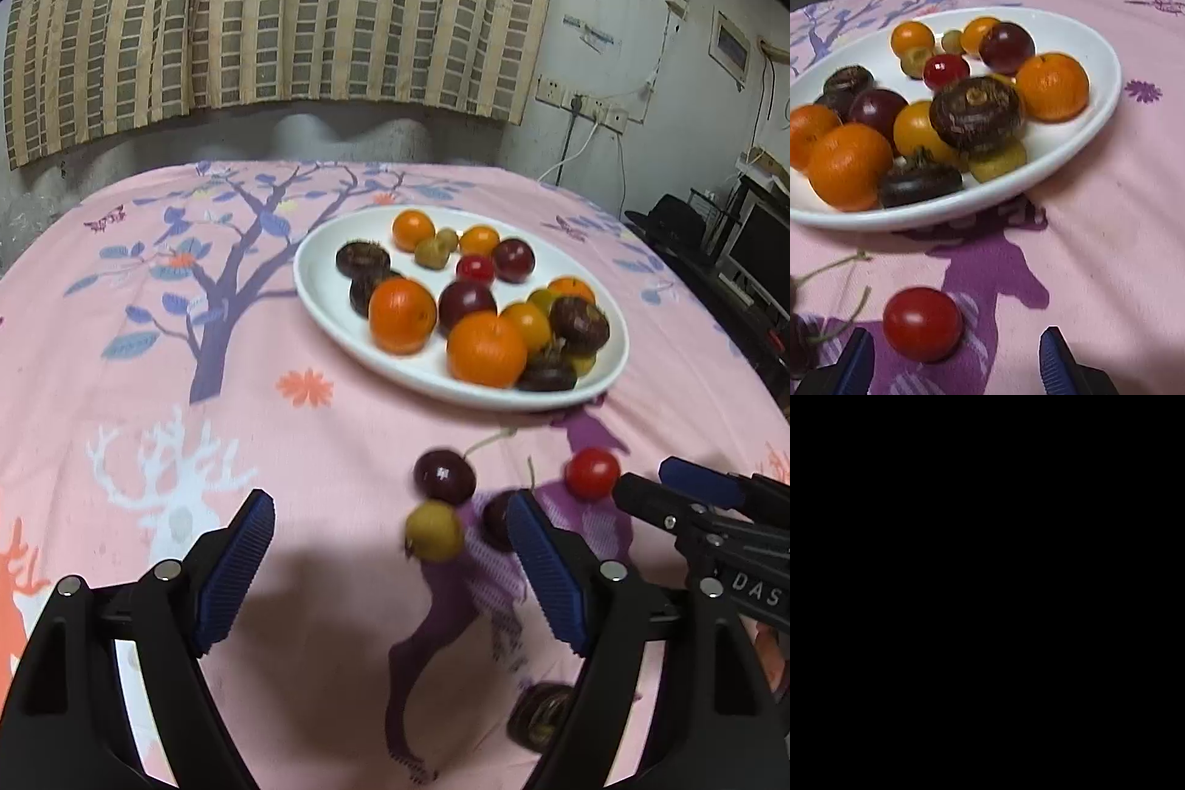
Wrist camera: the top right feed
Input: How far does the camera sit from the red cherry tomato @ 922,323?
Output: 13.7 cm
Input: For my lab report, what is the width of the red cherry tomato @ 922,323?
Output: 3.3 cm
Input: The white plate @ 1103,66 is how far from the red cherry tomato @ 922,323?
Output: 18.6 cm
